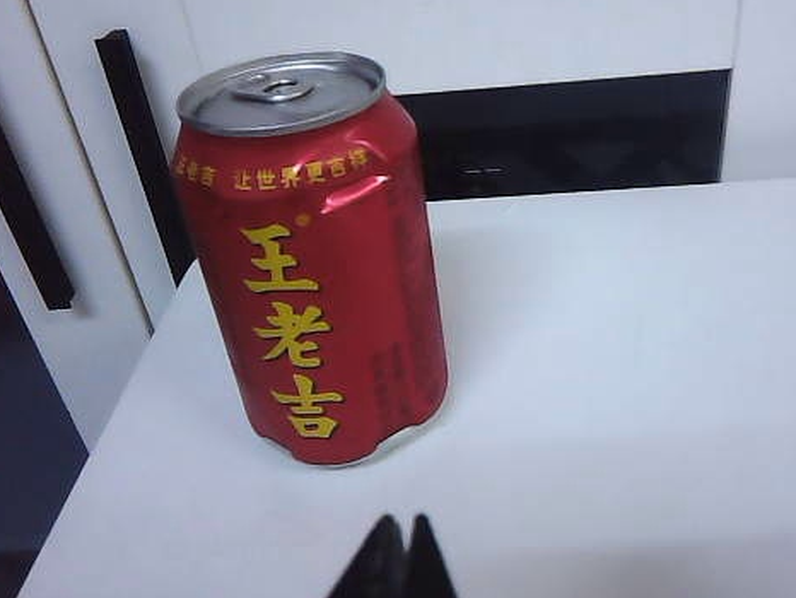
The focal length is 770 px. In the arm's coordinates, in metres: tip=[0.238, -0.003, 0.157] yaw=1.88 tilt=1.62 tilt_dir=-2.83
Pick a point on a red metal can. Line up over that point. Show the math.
Red metal can: at (313, 258)
Where the gripper would land: below the image
Error right in the image ~ -0.036 m
Error up in the image ~ 0.102 m
Image right, in the arm's axes = (cos(yaw), sin(yaw)) = (cos(1.88), sin(1.88)) = (-0.304, 0.953)
Image up, in the arm's axes = (-sin(yaw), cos(yaw)) = (-0.953, -0.304)
Move = error right * image right + error up * image up = -0.036 * (-0.304, 0.953) + 0.102 * (-0.953, -0.304) = (-0.086, -0.065) m
Target = tip + move = (0.238, -0.003) + (-0.086, -0.065) = (0.152, -0.068) m
Length of the move = sqrt((-0.086)**2 + (-0.065)**2) = 0.108 m
Lined up already (within 0.02 m)? 0.108 >= 0.02, so no
